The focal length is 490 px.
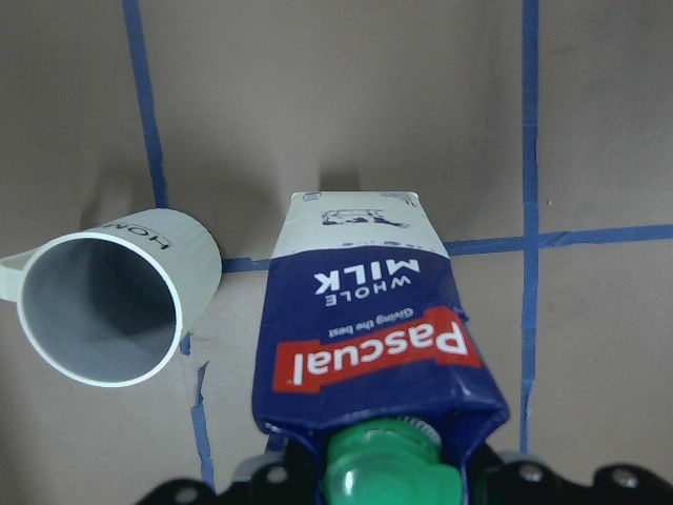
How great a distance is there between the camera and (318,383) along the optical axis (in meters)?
0.136

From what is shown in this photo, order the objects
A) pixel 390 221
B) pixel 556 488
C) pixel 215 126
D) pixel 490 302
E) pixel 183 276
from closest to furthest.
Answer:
pixel 556 488 < pixel 390 221 < pixel 183 276 < pixel 215 126 < pixel 490 302

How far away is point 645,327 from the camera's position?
13.44 inches

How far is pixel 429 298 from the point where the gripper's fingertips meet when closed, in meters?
0.046

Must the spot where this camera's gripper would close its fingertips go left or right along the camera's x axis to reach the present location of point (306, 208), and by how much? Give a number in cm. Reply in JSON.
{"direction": "left", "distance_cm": 2.9}

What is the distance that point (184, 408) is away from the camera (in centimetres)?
36.5

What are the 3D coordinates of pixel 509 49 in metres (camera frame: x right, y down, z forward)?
(0.105, -0.124, 0.299)

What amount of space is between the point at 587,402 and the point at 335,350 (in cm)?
29.0

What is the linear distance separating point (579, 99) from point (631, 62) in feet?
0.120

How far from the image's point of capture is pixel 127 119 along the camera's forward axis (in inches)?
12.38

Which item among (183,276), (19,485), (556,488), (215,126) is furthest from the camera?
(19,485)

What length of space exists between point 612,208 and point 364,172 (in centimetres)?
16.5

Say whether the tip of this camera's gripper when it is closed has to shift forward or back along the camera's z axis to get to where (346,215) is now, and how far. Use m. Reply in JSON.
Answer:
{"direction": "forward", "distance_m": 0.075}

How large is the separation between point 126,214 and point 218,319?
9.5cm

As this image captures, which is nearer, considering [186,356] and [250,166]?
[250,166]

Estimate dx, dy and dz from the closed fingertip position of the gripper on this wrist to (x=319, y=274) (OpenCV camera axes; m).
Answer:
(-0.019, -0.050, 0.021)

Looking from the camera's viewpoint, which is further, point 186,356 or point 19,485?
point 19,485

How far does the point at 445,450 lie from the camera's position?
0.135 meters

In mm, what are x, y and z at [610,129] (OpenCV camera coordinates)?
(172, -78, 310)

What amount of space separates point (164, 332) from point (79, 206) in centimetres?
10.5

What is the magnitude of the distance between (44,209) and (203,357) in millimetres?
148

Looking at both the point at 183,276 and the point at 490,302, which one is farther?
the point at 490,302

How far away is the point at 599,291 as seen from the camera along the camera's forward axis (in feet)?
1.100

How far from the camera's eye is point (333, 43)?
0.300 meters

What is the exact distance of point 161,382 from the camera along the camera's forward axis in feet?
1.183

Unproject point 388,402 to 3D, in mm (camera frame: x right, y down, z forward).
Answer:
(13, 39, 128)

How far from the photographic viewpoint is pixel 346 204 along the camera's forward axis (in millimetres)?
255
